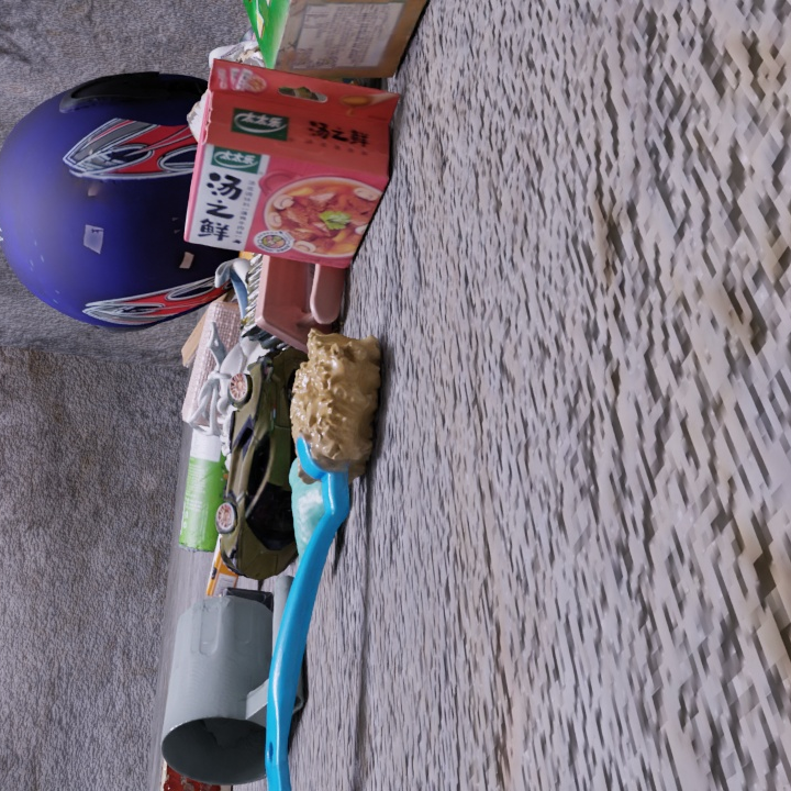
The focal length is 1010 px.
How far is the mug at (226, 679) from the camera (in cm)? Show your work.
Opposite edges: (235, 587), (209, 785)
True size ~ 13.8 cm
Apparent size = sqrt((235 - 209)**2 + (785 - 587)**2) = 200 px
Depth = focal length * true size / apparent size = 1010 * 13.8 / 200 = 69.7 cm
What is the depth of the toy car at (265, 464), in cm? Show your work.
Opposite edges: (268, 354), (257, 581)
True size ~ 15.3 cm
Apparent size = sqrt((268 - 257)**2 + (581 - 354)**2) = 227 px
Depth = focal length * true size / apparent size = 1010 * 15.3 / 227 = 68.1 cm
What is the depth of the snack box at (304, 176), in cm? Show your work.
Opposite edges: (196, 149), (387, 183)
True size ~ 12.0 cm
Apparent size = sqrt((387 - 196)**2 + (183 - 149)**2) = 194 px
Depth = focal length * true size / apparent size = 1010 * 12.0 / 194 = 62.5 cm
